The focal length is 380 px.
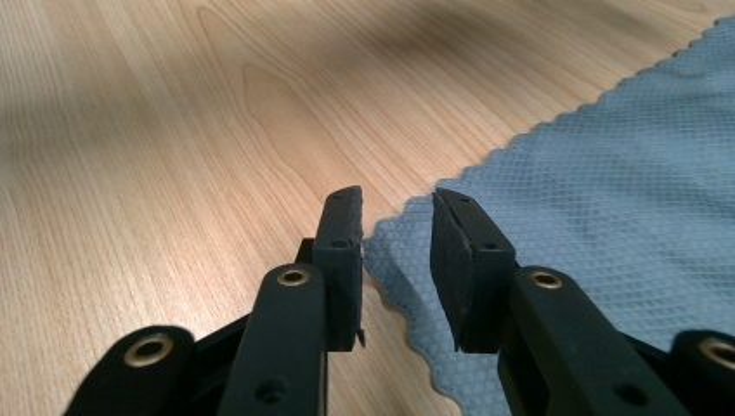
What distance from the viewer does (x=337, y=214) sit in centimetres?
8.9

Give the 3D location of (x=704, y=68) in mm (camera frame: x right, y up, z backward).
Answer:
(162, 67, -178)

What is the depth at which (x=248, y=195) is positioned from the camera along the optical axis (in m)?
0.143

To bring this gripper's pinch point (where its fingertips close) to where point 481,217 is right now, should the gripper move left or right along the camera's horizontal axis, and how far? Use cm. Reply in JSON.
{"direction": "right", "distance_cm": 1.7}

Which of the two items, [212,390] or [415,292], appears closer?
[212,390]

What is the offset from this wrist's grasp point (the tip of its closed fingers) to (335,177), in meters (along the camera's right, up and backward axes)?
(-0.021, 0.020, -0.034)

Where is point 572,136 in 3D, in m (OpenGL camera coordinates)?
(0.087, 0.031, -0.157)

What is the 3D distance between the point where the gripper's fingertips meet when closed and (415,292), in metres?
0.023

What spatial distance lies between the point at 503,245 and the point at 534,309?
16 mm

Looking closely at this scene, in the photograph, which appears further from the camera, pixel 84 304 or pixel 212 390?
pixel 84 304

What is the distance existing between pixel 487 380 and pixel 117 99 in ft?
0.616

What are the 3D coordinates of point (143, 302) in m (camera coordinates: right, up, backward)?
(-0.072, -0.030, -0.121)

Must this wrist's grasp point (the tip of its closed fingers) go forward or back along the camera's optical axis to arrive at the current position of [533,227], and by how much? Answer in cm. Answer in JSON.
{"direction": "forward", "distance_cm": 2.3}

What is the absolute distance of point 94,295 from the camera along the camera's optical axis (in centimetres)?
12.3

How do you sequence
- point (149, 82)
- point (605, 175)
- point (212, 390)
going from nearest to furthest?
point (212, 390) < point (605, 175) < point (149, 82)

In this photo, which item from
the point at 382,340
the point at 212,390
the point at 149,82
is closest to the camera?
the point at 212,390

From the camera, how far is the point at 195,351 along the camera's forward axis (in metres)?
0.061

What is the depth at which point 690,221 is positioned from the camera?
5.37 inches

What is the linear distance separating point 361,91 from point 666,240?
13.3 centimetres

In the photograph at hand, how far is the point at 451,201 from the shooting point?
0.095m

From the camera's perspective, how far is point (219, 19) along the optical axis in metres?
0.199

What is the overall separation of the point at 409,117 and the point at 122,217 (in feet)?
0.393

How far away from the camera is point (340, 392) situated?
108 millimetres

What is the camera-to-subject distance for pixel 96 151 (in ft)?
0.502

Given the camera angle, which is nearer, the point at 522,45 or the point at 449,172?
the point at 449,172

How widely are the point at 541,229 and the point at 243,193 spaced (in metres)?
0.111

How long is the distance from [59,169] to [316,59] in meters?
0.118
